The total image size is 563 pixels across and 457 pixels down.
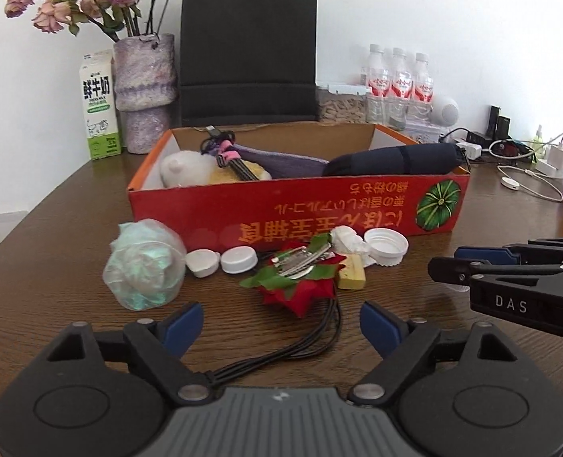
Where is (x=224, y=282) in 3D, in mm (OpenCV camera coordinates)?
(-45, 43, 234)

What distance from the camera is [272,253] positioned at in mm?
261

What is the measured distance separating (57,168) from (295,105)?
643 mm

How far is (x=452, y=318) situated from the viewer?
0.646 feet

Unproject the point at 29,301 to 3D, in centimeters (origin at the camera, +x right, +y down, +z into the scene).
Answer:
(-23.0, 6.6, 19.4)

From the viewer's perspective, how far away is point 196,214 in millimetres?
233

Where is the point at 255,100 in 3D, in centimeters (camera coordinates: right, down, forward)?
(-5.0, -24.2, 52.8)

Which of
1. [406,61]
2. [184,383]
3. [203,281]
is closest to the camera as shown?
[184,383]

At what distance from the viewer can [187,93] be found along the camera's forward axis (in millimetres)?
503

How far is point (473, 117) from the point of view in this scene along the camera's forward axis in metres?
0.69

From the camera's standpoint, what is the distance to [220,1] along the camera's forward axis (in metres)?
0.43

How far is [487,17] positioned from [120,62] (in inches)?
36.74

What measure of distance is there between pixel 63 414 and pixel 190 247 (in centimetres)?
21.3

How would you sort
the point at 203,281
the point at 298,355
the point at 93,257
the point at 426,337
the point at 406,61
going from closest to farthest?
the point at 426,337 < the point at 298,355 < the point at 203,281 < the point at 93,257 < the point at 406,61

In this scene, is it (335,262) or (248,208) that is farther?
(248,208)

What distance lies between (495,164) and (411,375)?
733 millimetres

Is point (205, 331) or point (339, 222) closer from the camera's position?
point (205, 331)

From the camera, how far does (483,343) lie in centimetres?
7.6

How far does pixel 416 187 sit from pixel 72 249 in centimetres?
35.8

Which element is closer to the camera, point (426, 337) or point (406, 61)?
point (426, 337)

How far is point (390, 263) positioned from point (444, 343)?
17.6cm

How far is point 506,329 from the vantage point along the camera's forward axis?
0.585 feet

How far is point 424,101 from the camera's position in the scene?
23.95 inches
